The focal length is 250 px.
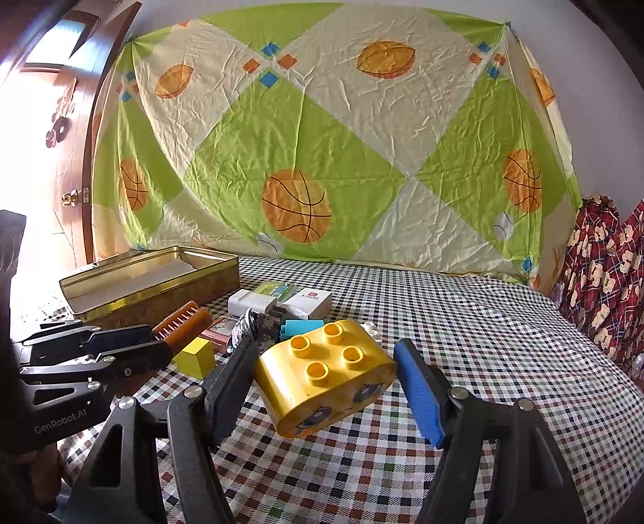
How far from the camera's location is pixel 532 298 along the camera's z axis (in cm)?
38.9

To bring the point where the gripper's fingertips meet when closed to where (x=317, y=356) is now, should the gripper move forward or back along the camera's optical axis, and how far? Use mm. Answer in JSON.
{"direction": "back", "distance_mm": 31}

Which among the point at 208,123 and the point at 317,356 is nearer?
the point at 317,356

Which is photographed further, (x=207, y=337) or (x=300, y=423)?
(x=207, y=337)

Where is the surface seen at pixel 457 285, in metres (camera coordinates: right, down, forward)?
(0.275, 0.015, 0.462)

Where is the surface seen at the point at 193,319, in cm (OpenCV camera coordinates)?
(-9.6, 3.0, 16.1)

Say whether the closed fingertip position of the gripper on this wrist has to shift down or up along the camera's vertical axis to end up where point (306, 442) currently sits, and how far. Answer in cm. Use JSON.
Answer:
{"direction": "down", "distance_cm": 7.5}

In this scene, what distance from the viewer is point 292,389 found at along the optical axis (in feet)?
0.284

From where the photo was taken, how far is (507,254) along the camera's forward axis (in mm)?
476

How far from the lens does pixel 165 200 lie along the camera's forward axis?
55.0cm

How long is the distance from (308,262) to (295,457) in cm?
46.6

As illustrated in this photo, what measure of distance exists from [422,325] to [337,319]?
0.115m

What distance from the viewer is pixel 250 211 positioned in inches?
20.78

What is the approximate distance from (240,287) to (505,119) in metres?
0.707

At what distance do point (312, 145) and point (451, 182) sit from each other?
31.0 centimetres

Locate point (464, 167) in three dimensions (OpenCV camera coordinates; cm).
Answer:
(30.7, -24.2, 44.3)

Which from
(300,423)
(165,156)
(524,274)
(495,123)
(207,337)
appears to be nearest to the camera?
(300,423)

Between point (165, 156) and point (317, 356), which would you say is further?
point (165, 156)

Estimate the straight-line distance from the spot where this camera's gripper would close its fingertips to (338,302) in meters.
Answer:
0.243

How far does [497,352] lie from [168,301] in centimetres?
41.5

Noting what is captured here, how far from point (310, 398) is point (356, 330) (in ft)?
0.132

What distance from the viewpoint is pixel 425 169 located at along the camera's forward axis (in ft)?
1.505

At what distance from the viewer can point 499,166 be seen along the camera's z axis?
0.426m

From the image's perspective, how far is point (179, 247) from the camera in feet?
1.508

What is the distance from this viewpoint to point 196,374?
183mm

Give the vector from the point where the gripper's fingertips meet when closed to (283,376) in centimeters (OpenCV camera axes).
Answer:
(-1.8, 0.3, -3.7)

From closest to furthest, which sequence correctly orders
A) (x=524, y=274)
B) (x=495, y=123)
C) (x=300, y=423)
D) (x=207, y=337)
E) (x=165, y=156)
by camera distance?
(x=300, y=423) → (x=207, y=337) → (x=495, y=123) → (x=524, y=274) → (x=165, y=156)
